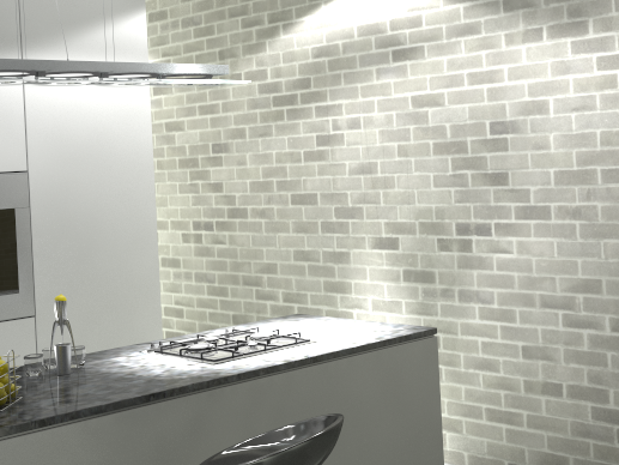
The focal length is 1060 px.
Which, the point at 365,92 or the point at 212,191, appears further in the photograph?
the point at 212,191

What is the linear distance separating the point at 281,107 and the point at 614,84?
8.00 feet

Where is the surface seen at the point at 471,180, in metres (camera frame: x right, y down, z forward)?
(0.84, -0.27, 5.50)

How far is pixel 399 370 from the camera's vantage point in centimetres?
427

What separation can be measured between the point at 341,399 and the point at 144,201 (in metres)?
2.07

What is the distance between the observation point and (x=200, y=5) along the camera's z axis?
7192 mm

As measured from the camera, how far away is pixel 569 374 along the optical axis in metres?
5.14

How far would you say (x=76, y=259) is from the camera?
18.0 feet

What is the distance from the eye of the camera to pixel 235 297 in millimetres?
7162

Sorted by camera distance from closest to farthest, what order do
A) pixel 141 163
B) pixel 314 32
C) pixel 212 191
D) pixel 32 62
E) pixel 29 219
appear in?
pixel 32 62 → pixel 29 219 → pixel 141 163 → pixel 314 32 → pixel 212 191

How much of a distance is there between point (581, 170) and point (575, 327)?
2.50 feet

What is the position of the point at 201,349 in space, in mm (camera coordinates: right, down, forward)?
(-401, 436, 4122)

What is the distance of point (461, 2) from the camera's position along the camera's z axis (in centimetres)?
544

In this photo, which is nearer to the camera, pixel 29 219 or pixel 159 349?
pixel 159 349

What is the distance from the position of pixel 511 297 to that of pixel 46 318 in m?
2.30

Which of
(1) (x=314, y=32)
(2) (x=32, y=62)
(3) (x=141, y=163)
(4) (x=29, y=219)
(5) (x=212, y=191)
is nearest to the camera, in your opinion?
(2) (x=32, y=62)

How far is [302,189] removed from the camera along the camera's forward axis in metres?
6.55

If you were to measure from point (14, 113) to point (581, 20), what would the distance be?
2.75m

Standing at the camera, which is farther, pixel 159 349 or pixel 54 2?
pixel 54 2

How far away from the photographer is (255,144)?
270 inches

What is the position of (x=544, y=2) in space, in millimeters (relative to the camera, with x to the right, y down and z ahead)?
(1142, -1117, 5038)

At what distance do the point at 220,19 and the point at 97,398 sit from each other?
401cm

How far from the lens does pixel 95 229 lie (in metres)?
5.53
